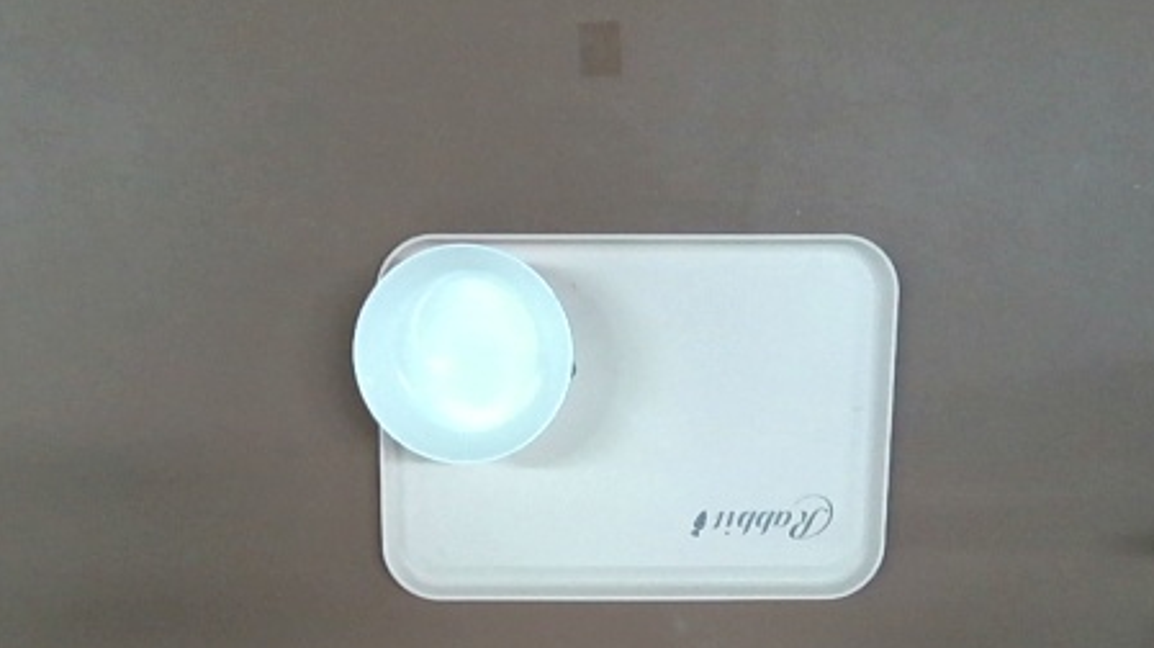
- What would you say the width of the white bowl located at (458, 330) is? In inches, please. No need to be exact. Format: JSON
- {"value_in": 5}
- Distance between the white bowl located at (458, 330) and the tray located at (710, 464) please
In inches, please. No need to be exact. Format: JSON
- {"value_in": 7}
